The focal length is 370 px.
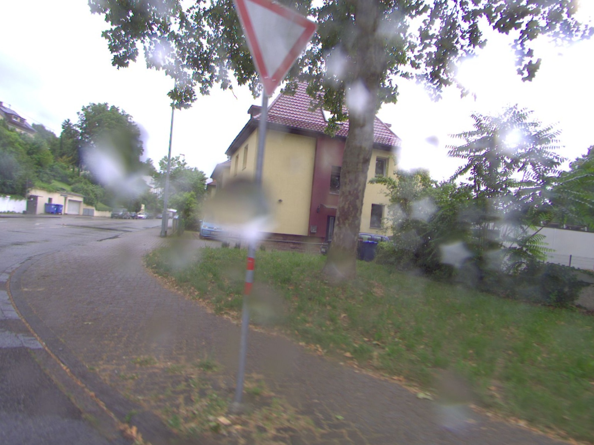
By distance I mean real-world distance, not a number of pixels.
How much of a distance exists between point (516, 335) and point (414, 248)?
8.05 meters

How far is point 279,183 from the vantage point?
2156 centimetres

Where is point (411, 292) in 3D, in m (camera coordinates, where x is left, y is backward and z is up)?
(-2.40, -7.67, -1.42)

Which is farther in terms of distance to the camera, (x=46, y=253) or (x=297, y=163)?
(x=297, y=163)

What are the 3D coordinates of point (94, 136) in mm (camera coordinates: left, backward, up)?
(41180, -74693, 16814)

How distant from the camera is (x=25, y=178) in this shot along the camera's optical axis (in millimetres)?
36559

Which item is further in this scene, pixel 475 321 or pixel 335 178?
pixel 335 178

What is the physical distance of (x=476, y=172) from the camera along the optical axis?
36.7ft

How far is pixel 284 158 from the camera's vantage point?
2167 centimetres

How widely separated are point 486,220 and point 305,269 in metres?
5.42

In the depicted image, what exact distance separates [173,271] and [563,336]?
7.00 metres

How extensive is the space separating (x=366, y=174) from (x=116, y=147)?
264ft

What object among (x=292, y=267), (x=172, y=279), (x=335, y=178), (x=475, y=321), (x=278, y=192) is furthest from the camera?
(x=335, y=178)

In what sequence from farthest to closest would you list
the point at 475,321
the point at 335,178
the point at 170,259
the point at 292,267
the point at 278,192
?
1. the point at 335,178
2. the point at 278,192
3. the point at 170,259
4. the point at 292,267
5. the point at 475,321

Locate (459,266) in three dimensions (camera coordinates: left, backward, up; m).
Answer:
(-4.25, -9.56, -1.11)

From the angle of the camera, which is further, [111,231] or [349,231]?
[111,231]

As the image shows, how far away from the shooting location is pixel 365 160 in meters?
7.25

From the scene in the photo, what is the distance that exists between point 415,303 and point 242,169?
64.1ft

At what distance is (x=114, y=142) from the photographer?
255 feet

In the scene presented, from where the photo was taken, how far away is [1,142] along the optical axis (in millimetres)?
36992

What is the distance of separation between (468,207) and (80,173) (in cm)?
8119

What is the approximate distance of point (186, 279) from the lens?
7031 millimetres

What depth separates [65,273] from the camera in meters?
7.19
